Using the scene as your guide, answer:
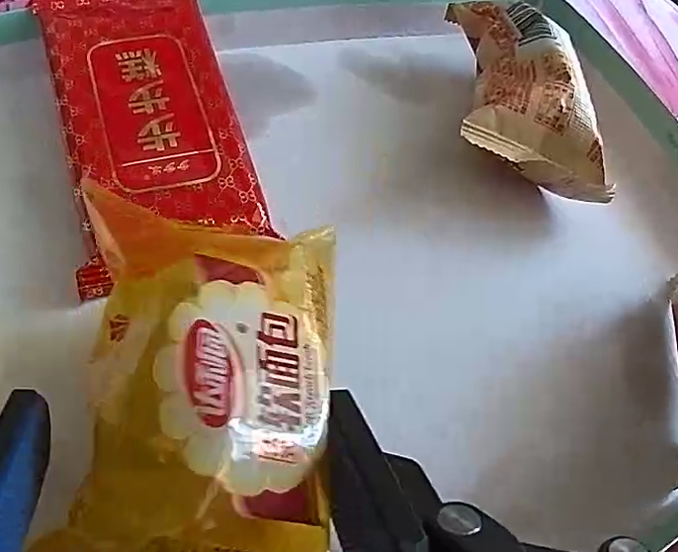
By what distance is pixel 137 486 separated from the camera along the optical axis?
0.091 m

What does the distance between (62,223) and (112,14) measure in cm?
7.9

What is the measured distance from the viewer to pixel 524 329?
0.618ft

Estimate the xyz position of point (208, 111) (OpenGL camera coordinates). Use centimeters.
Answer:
(-4.0, 5.1, -18.1)

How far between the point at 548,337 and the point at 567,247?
41 mm

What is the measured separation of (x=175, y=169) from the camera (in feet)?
0.556

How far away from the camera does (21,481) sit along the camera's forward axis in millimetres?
82

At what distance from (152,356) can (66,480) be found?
2.32 inches

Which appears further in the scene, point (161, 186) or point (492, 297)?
point (492, 297)

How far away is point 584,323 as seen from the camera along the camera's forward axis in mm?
196

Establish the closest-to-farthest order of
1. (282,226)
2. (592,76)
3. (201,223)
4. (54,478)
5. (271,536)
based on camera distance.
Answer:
(271,536) → (54,478) → (201,223) → (282,226) → (592,76)

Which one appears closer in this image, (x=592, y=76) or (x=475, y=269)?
(x=475, y=269)

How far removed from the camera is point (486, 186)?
22.1 cm

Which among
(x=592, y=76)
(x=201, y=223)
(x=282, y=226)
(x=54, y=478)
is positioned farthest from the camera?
(x=592, y=76)

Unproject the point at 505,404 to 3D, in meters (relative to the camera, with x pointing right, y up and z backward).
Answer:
(0.050, -0.037, -0.172)

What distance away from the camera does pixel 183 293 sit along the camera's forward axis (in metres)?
0.105

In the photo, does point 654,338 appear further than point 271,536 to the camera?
Yes

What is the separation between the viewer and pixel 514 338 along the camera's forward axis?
0.186 m

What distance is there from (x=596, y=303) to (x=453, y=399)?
71 mm

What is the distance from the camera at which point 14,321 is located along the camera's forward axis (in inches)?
5.87

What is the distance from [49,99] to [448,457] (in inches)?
7.01

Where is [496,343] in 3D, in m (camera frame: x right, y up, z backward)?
(0.049, -0.021, -0.183)

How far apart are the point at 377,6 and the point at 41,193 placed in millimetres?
164
